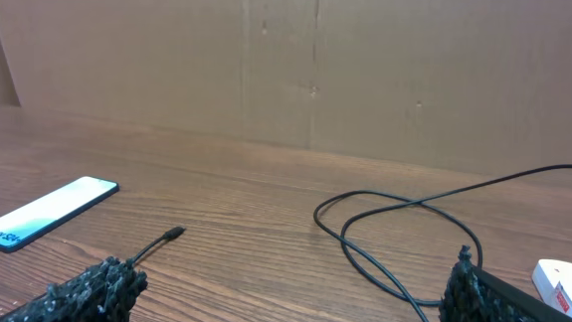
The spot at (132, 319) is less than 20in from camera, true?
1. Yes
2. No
1. Yes
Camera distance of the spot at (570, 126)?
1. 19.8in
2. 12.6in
1. 19.8in
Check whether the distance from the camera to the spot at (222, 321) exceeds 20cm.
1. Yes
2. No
1. Yes
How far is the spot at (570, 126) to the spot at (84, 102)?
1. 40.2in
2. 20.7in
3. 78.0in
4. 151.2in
1. 40.2in
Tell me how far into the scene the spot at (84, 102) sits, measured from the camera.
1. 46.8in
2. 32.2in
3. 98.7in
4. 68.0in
2. 32.2in
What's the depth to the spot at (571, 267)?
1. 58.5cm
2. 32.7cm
2. 32.7cm
